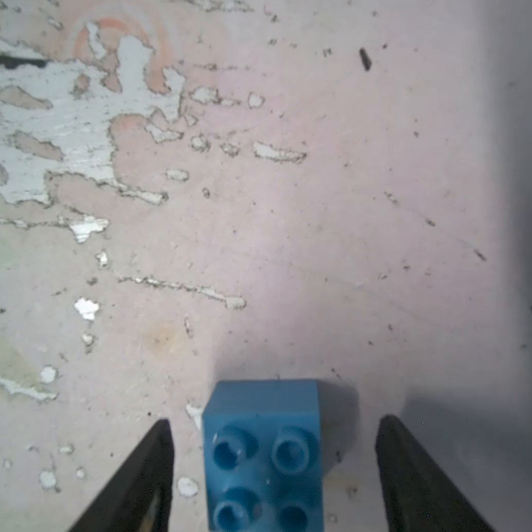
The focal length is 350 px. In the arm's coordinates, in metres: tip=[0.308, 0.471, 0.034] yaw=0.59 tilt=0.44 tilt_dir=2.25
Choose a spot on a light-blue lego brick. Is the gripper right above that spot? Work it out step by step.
Light-blue lego brick: at (263, 454)
Where the gripper would land: (270, 431)
Offset right in the picture ≈ -0.002 m
Offset up in the picture ≈ -0.002 m
Picture right, in the arm's axes = (cos(yaw), sin(yaw)) = (cos(0.59), sin(0.59)) = (0.831, 0.556)
Picture up, in the arm's axes = (-sin(yaw), cos(yaw)) = (-0.556, 0.831)
Move = offset right × picture right + offset up × picture up = -0.002 × (0.831, 0.556) + (-0.002) × (-0.556, 0.831) = (-0.001, -0.003) m
Target = tip + move = (0.308, 0.471) + (-0.001, -0.003) = (0.307, 0.468) m
Length of the move = √((-0.001)² + (-0.003)²) = 0.003 m
Lined up (within 0.02 m)? 0.003 < 0.02, so yes
